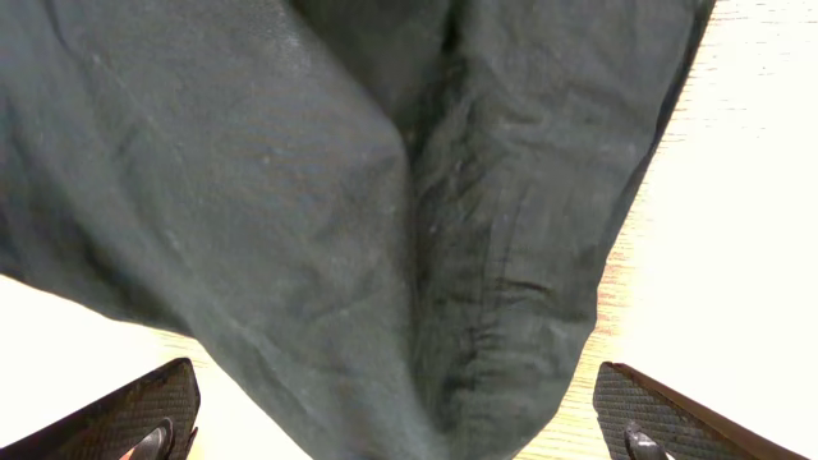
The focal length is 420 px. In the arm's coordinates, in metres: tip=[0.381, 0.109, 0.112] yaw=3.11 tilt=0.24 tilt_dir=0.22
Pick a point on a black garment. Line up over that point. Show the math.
Black garment: at (453, 165)
Where the gripper would land: (461, 192)
Gap right in the image ≈ -0.005 m
Gap up in the image ≈ 0.013 m
Image right, in the arm's axes = (cos(yaw), sin(yaw)) = (cos(3.11), sin(3.11)) = (-1.000, 0.032)
Image up, in the arm's axes = (-sin(yaw), cos(yaw)) = (-0.032, -1.000)
Move = gap right × image right + gap up × image up = -0.005 × (-1.000, 0.032) + 0.013 × (-0.032, -1.000) = (0.005, -0.013) m
Target = tip + move = (0.381, 0.109) + (0.005, -0.013) = (0.386, 0.096) m
Distance to move = √(0.005² + (-0.013)²) = 0.014 m
Lined up already (within 0.02 m)? 0.014 < 0.02, so yes
